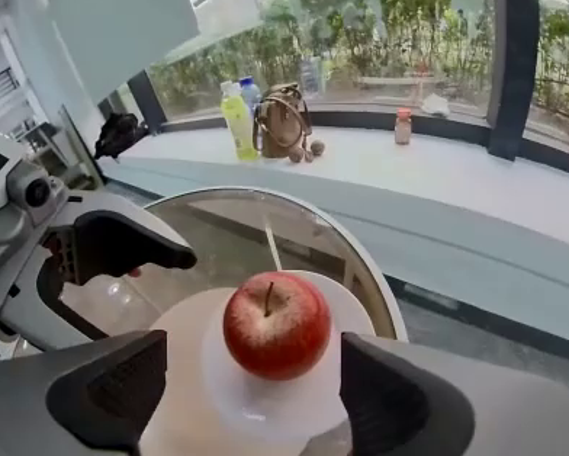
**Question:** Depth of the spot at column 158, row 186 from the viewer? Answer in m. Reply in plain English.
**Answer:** From the viewpoint of this photo, the spot at column 158, row 186 is 1.190 metres away.

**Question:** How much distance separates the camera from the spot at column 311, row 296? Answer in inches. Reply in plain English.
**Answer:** From the viewpoint of this photo, the spot at column 311, row 296 is 6.5 inches away.

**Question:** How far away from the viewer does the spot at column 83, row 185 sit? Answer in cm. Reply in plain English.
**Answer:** The distance between the lens and the spot at column 83, row 185 is 216.5 centimetres.

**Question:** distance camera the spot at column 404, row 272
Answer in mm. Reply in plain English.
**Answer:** The distance from the camera to the spot at column 404, row 272 is 600 millimetres.

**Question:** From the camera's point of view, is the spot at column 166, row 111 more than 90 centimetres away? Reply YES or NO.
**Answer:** YES.

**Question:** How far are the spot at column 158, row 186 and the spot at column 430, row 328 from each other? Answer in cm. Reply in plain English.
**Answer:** The distance from the spot at column 158, row 186 to the spot at column 430, row 328 is 147.5 centimetres.

